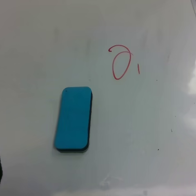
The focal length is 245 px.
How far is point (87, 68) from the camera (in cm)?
46.2
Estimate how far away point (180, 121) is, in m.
0.373
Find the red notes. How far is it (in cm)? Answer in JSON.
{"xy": [121, 61], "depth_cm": 46.2}
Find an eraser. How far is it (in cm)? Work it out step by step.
Position in the image: (73, 118)
Opposite edges: (58, 118), (90, 120)
Size in pixels = sqrt((90 - 58)^2 + (120 - 118)^2) = 32 px
Actual size: about 5.4 cm
Depth = focal length * actual size / size in pixels = 245 * 5.4 / 32 = 41.3 cm
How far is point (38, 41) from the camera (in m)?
0.526
